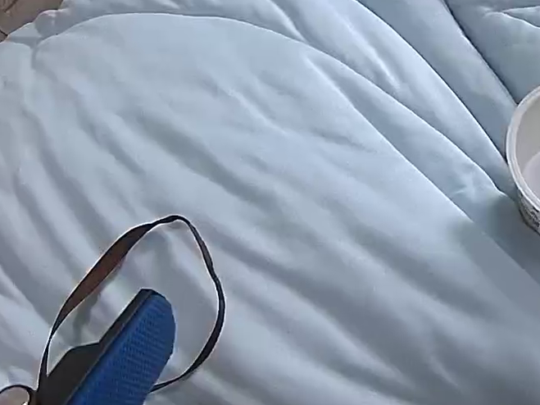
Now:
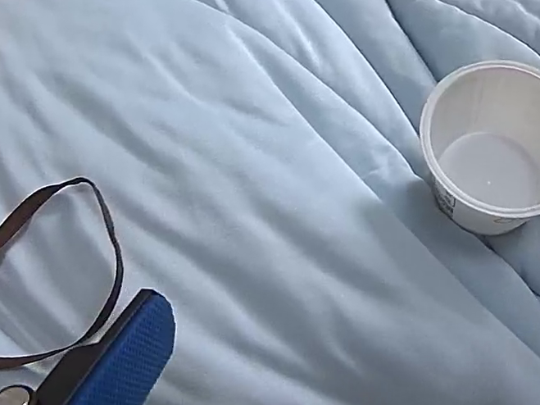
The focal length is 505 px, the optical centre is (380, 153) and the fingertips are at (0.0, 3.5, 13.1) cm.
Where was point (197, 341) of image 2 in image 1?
[298, 365]
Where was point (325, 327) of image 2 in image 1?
[426, 346]
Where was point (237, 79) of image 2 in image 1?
[320, 108]
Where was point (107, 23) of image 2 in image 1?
[182, 58]
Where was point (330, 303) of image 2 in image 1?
[430, 323]
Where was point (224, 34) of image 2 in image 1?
[301, 62]
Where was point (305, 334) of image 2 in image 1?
[406, 354]
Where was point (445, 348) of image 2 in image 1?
[539, 358]
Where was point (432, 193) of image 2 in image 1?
[517, 208]
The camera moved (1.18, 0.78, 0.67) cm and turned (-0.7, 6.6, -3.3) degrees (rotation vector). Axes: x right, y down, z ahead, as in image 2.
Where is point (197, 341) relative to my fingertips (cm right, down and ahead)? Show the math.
In image 1: (298, 365)
Lens distortion: too large to triangulate
Depth by eye ≈ 16.2 cm
Right of the camera ≈ -6.5 cm
Down from the camera ≈ 6.7 cm
From the fingertips = (right, down, depth) - fingertips = (-6.5, 6.7, 16.2) - (0.0, 3.5, 13.1) = (-6.5, 3.2, 3.1) cm
Would the fingertips close on that exact spot? no
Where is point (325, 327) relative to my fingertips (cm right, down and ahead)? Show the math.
In image 1: (426, 346)
Lens distortion: too large to triangulate
Depth by eye ≈ 17.2 cm
Right of the camera ≈ -2.0 cm
Down from the camera ≈ 6.2 cm
From the fingertips = (right, down, depth) - fingertips = (-2.0, 6.2, 17.2) - (0.0, 3.5, 13.1) = (-2.0, 2.7, 4.1) cm
Would the fingertips close on that exact spot? no
